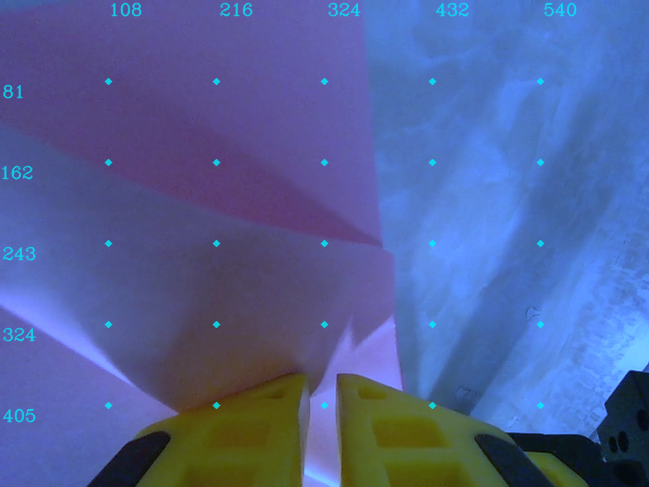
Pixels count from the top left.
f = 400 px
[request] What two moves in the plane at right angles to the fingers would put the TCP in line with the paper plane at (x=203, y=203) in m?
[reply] 0.019 left, 0.050 up
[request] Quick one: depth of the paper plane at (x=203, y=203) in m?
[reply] 0.064
